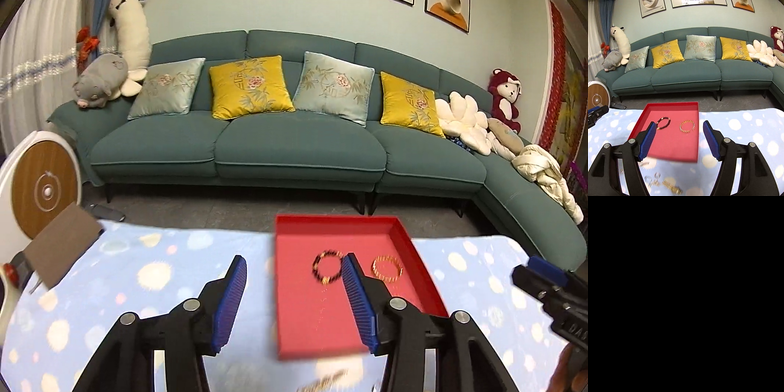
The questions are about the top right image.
viewer distance to the red tray at (673, 144) ... 286 millimeters
pixel (669, 96) depth (from camera) ... 1222 millimeters
depth of pixel (671, 156) ... 251 millimeters
range to pixel (646, 67) ... 1219 millimeters
shallower of pixel (657, 61) and pixel (663, 131) ... pixel (663, 131)
camera-to-pixel (703, 29) distance ... 1120 millimeters
